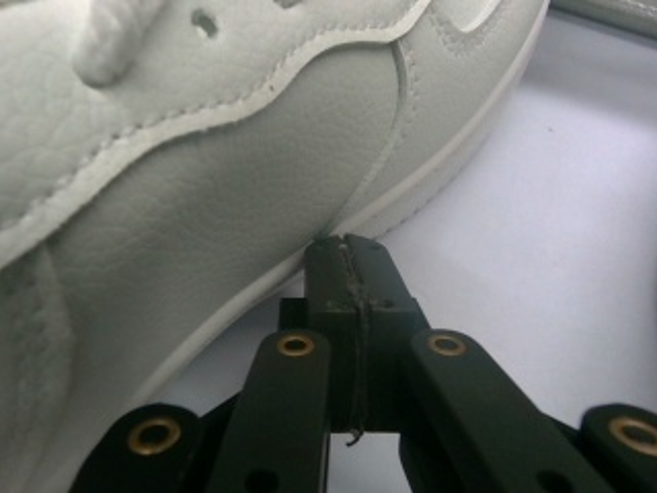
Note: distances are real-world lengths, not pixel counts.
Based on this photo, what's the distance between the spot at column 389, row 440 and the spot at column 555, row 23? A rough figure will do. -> About 17cm.
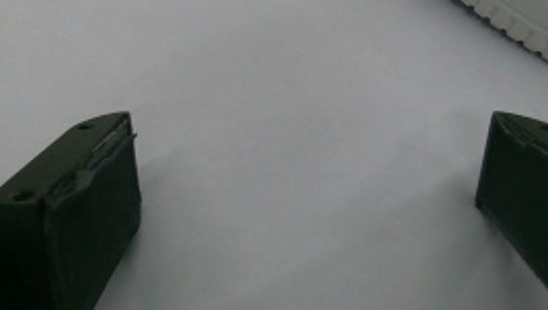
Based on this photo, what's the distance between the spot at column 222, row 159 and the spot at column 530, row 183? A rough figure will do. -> About 7cm.
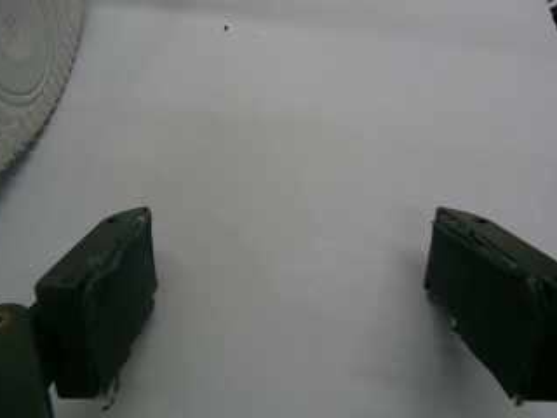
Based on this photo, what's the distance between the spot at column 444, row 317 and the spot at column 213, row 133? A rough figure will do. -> About 9cm.
